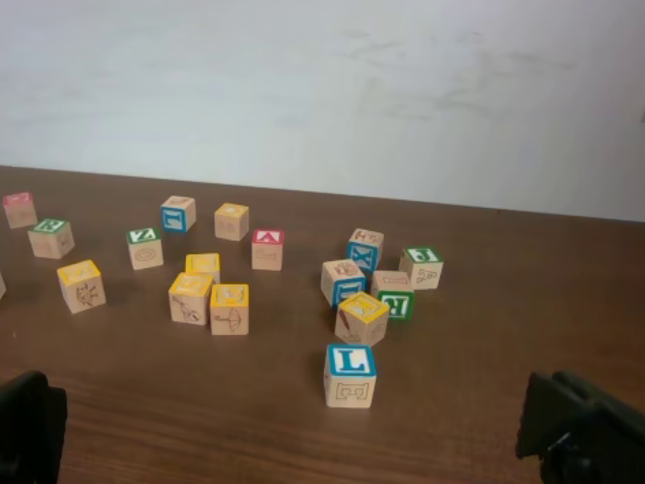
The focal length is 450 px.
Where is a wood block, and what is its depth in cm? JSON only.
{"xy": [81, 285], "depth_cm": 37.8}
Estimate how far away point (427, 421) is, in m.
0.296
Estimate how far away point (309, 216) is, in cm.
56.6
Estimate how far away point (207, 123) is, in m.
0.610
